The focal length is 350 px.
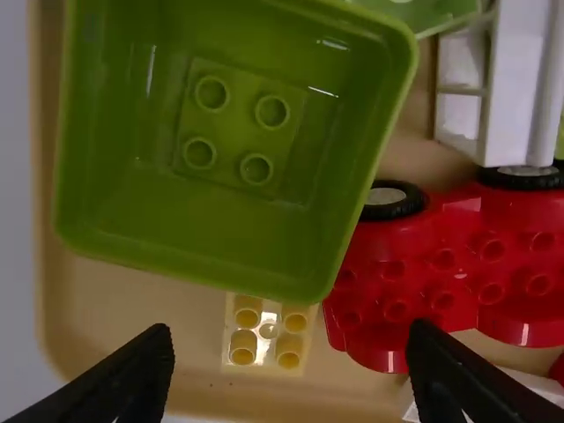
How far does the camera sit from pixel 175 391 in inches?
6.39

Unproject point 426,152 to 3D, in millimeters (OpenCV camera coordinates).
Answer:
(50, -23, 126)

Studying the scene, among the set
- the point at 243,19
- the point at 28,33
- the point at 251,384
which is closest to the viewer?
the point at 243,19

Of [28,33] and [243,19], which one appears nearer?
[243,19]

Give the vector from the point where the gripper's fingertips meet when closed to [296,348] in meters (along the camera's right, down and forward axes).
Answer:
(0.002, 0.017, 0.036)

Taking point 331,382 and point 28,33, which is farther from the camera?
point 331,382

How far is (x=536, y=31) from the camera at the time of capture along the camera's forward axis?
0.077 meters

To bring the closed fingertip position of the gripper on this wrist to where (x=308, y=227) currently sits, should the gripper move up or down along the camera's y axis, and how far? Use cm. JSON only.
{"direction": "up", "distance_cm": 3.0}

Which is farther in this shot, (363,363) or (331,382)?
(331,382)

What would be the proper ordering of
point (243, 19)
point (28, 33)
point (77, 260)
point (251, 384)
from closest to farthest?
1. point (243, 19)
2. point (28, 33)
3. point (77, 260)
4. point (251, 384)

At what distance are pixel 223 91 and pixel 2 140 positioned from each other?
0.086m

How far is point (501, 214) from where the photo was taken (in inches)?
4.43

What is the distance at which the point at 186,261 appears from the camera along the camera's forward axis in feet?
0.294

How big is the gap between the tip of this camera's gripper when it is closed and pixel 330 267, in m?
0.025

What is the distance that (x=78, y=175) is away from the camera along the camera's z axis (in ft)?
0.269

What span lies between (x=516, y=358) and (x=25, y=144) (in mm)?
228

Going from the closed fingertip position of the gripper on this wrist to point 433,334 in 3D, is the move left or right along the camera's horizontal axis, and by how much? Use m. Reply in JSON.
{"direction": "right", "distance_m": 0.034}

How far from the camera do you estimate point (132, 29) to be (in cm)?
8.6

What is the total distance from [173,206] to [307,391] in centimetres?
11.8

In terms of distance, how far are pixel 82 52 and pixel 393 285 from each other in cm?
11.1

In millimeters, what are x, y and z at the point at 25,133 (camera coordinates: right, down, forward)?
(-93, -28, 119)

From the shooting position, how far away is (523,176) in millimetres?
110

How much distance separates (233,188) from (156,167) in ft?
0.081

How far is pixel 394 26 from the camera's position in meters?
0.067

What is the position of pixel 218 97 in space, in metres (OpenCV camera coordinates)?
(-0.020, -0.033, 0.098)

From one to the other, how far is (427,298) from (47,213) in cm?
13.9

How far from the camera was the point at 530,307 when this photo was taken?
123 millimetres
